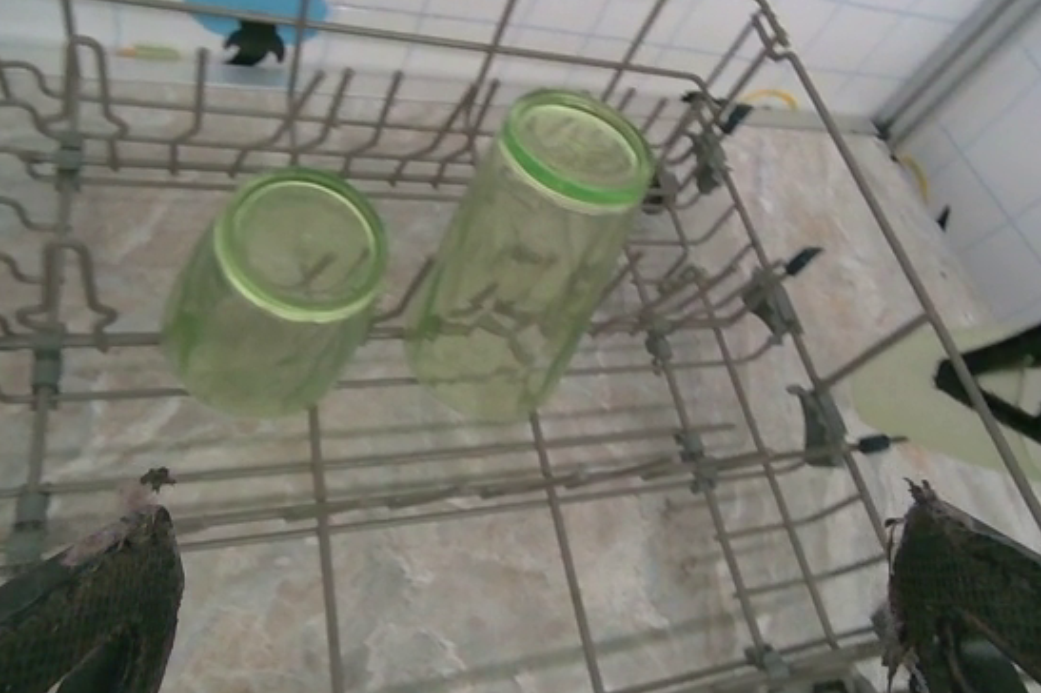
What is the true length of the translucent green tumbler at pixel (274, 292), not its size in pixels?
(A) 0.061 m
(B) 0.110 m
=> (B)
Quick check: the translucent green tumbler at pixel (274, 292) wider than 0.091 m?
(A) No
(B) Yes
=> (A)
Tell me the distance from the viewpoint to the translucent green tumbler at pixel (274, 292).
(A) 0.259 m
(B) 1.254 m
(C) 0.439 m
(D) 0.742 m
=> (A)
